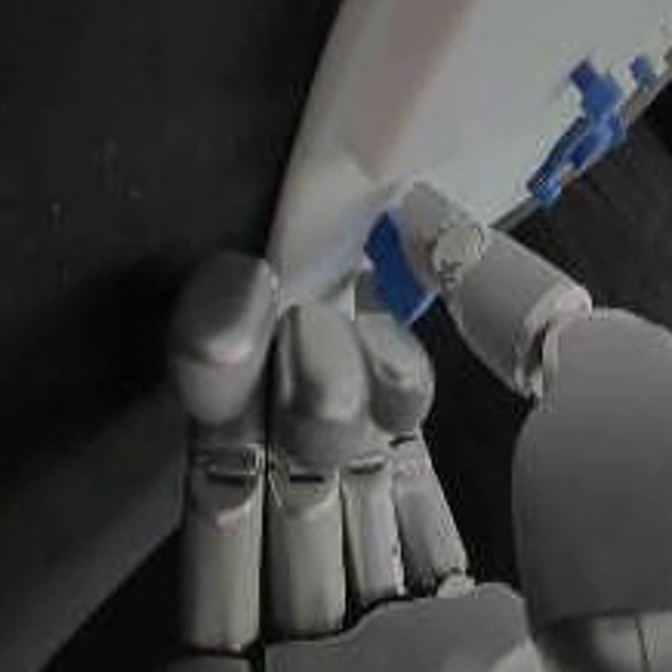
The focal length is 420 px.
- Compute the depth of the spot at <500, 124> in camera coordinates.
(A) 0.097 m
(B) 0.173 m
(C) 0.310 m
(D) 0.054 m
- (A) 0.097 m
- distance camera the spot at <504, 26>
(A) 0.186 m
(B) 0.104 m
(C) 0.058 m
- (C) 0.058 m
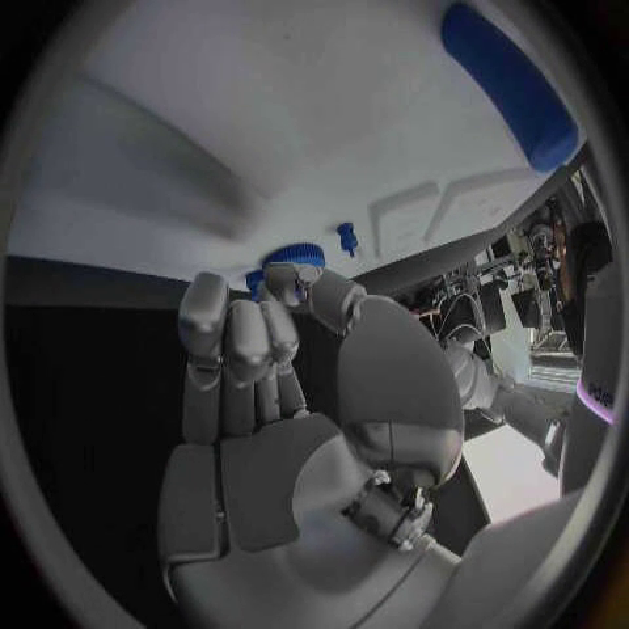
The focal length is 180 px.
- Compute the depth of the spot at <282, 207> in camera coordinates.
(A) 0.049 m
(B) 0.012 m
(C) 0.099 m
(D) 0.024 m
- (C) 0.099 m
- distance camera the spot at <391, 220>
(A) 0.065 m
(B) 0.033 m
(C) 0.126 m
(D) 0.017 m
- (C) 0.126 m
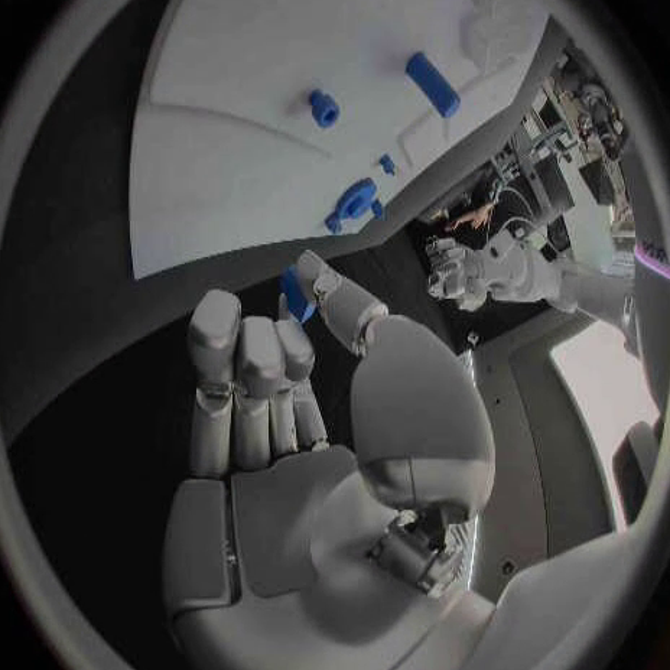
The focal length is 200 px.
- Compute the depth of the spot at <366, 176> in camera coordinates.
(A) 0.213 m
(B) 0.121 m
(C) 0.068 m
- (A) 0.213 m
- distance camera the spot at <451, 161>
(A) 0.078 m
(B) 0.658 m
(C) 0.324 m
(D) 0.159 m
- (C) 0.324 m
